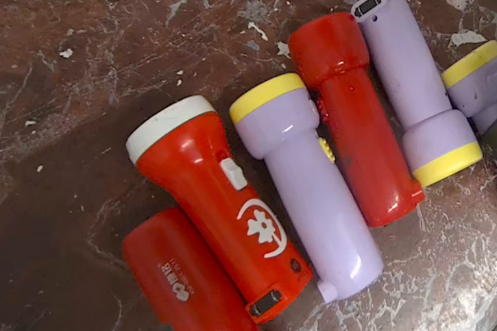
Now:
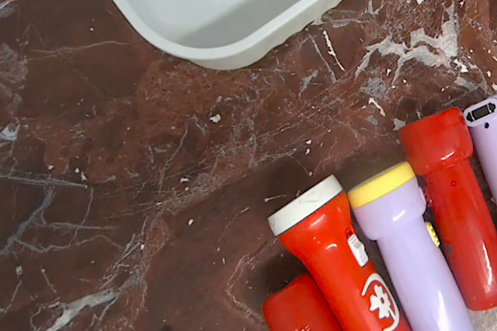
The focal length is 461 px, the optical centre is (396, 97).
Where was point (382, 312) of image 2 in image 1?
[264, 236]
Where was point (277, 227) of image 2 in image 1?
[133, 153]
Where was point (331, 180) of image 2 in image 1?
[198, 99]
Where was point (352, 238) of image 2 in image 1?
[226, 160]
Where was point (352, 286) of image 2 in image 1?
[224, 211]
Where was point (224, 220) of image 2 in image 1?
[81, 163]
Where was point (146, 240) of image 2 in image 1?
out of view
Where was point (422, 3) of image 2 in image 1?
out of view
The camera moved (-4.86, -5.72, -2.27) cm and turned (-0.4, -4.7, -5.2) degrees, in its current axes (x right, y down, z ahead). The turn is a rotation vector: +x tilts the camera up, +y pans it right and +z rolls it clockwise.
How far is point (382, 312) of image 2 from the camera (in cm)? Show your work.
Same point in image 1: (264, 236)
Lens distortion: small, but non-square pixels can throw off triangulation
Depth by eye ≈ 27.4 cm
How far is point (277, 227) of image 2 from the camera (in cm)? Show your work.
Same point in image 1: (133, 153)
Lens distortion: small, but non-square pixels can throw off triangulation
Depth by eye ≈ 27.1 cm
